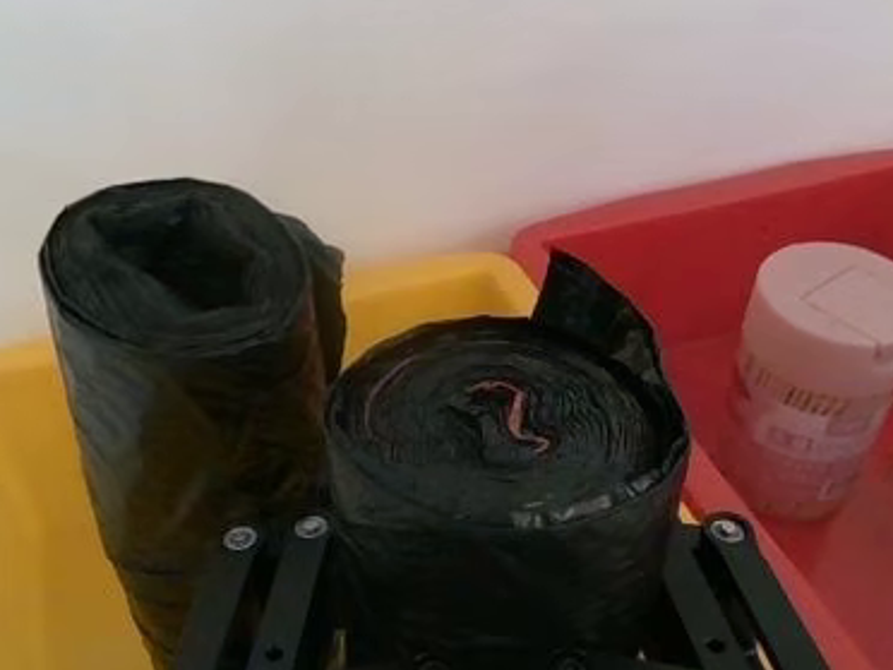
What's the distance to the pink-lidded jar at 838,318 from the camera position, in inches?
Roughly 11.1 in.

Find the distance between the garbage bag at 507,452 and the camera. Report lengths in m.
Somewhere near 0.129 m.

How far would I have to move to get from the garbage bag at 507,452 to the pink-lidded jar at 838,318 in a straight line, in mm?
About 190 mm apart.

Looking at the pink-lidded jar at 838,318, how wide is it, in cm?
4.9 cm or so.

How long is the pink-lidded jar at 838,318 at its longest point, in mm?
Best guess, 95 mm.

